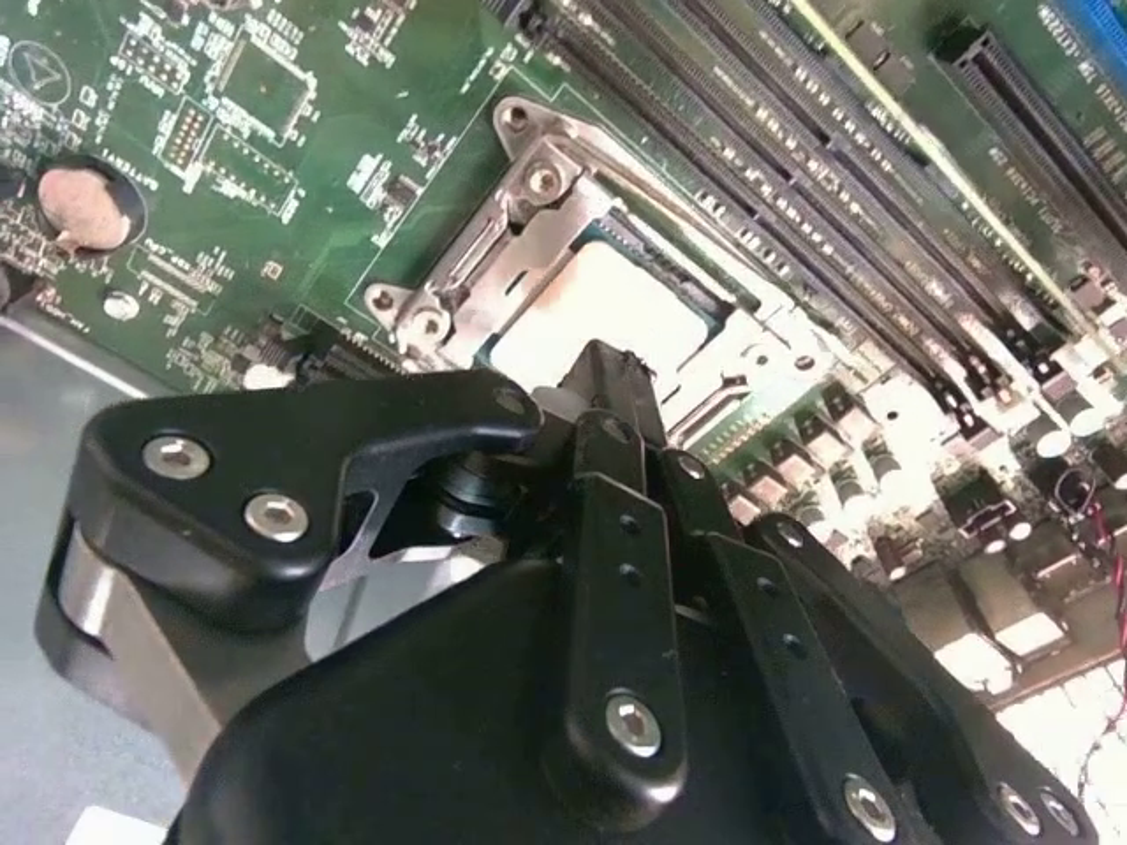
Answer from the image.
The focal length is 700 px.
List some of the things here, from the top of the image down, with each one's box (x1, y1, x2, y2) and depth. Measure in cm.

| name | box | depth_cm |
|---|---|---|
| green motherboard | [0, 0, 1127, 482] | 15.4 |
| white object | [491, 241, 708, 391] | 16.8 |
| white object | [243, 363, 296, 391] | 17.4 |

